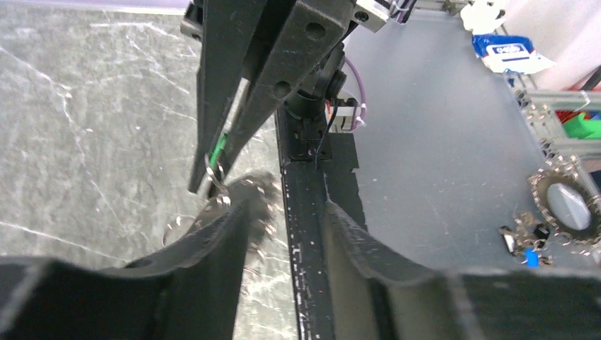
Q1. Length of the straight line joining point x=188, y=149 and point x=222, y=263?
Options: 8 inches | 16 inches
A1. 16 inches

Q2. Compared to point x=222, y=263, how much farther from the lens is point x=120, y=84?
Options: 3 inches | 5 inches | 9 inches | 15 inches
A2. 15 inches

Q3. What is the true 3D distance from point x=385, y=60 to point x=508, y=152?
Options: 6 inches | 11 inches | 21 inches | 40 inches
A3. 11 inches

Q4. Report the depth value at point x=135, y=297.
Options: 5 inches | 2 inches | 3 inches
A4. 2 inches

